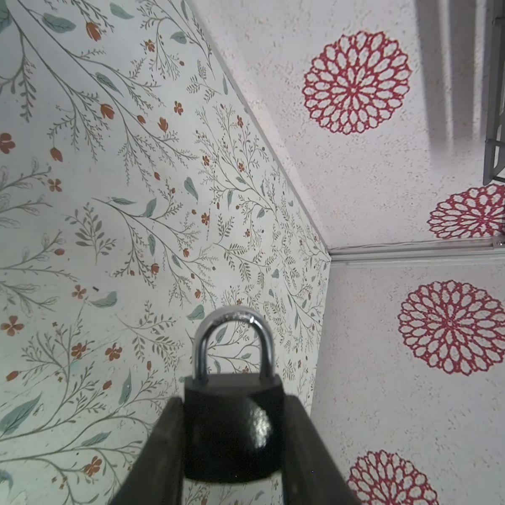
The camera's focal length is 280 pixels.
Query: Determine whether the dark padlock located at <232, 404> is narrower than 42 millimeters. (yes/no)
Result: yes
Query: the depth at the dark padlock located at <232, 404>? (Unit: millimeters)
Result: approximately 83 millimeters
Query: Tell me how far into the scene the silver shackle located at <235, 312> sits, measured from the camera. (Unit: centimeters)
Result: approximately 9.2 centimeters
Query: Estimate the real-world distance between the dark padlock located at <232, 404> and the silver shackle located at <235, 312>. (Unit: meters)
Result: approximately 0.025 meters
